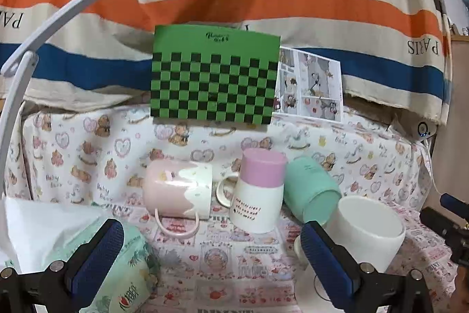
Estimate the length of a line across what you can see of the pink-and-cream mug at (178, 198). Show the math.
True size ≈ 9.1 cm
Endpoints: (143, 196), (210, 201)
Size in the image = √((210 - 143)² + (201 - 196)²) = 67 px
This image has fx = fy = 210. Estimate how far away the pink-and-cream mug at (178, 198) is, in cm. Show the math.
Distance from the camera = focal length · true size / size in the image = 210 · 9.1 / 67 = 28.5 cm
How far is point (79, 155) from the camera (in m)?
0.325
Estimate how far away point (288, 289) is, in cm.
18.9
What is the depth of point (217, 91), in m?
0.277
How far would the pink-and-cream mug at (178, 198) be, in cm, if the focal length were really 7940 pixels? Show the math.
Distance from the camera = focal length · true size / size in the image = 7940 · 9.1 / 67 = 1078.4 cm
